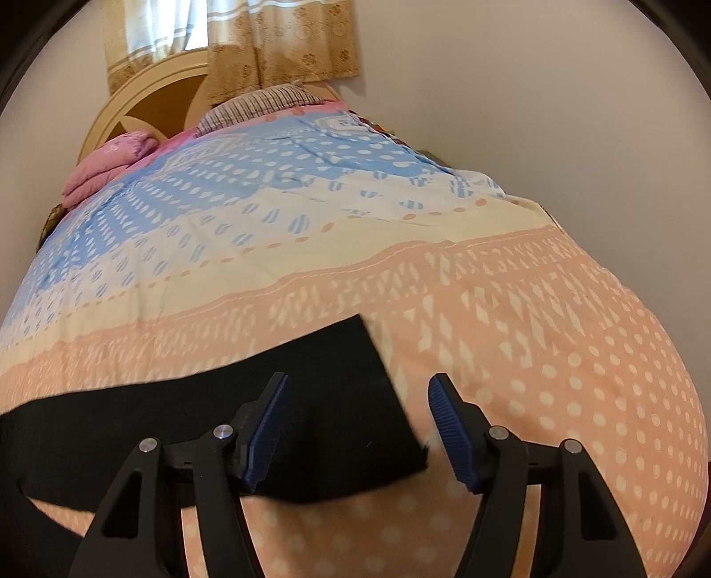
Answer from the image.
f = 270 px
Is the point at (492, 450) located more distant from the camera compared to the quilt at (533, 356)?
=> nope
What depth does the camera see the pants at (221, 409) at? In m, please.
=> 0.171 m
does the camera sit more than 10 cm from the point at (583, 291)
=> yep
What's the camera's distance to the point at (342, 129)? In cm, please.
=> 64.7 cm
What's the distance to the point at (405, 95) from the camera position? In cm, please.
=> 134.5 cm
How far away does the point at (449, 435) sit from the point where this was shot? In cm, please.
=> 8.6 cm
